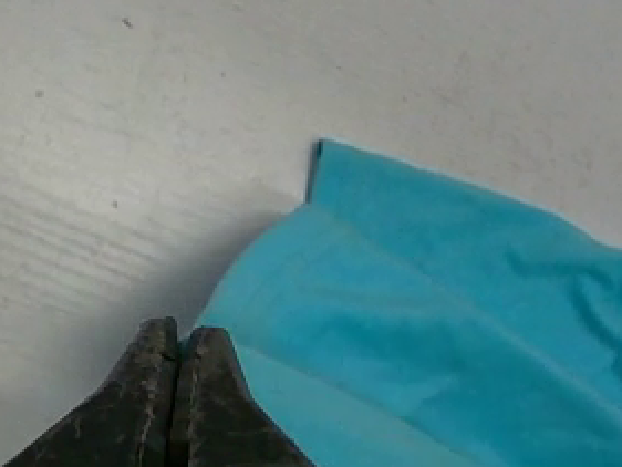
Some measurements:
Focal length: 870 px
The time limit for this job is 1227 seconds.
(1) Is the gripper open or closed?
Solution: The gripper looks closed, with its two jaws together.
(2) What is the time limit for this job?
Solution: The time limit is 1227 seconds.
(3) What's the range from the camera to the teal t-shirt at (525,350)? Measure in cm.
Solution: 34.2 centimetres, roughly.
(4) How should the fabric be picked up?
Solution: Pinch an edge and lift gently
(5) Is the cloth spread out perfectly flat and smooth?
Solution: No, it has some folds and wrinkles in it.
